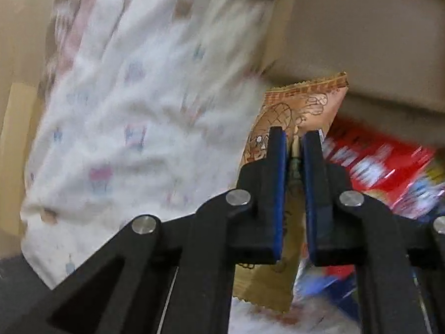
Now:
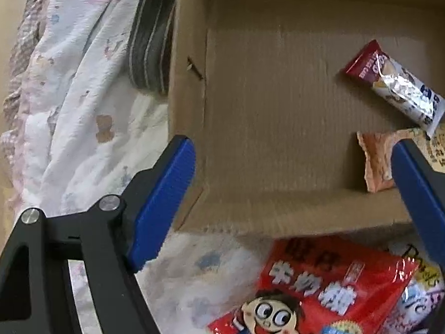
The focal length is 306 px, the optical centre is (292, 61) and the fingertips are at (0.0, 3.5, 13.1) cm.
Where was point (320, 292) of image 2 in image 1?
[356, 163]
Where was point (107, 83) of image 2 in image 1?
out of view
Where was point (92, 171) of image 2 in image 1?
[164, 42]
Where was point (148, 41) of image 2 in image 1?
out of view
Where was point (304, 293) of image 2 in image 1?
[343, 162]
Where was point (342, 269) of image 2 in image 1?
[374, 148]
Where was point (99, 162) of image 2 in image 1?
[173, 36]
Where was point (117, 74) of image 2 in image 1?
out of view
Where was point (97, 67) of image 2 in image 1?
out of view
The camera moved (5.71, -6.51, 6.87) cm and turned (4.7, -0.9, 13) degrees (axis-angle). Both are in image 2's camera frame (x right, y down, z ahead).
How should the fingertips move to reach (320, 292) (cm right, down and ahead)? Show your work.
Match in image 1: (356, 163)
Lens distortion: too large to triangulate
Depth by eye ~ 16.0 cm
Right of the camera ~ 1.9 cm
Down from the camera ~ 15.3 cm
From the fingertips = (right, down, depth) - fingertips = (1.9, 15.3, 16.0) - (0.0, 3.5, 13.1) = (1.9, 11.8, 2.9) cm
Between the fingers? no
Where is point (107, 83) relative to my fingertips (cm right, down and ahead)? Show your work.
Match in image 1: out of view, so can't triangulate
Depth by eye ~ 24.9 cm
Right of the camera ~ -17.4 cm
Down from the camera ~ 2.0 cm
From the fingertips = (right, down, depth) - fingertips = (-17.4, 2.0, 24.9) - (0.0, 3.5, 13.1) = (-17.4, -1.5, 11.8) cm
Between the fingers? no
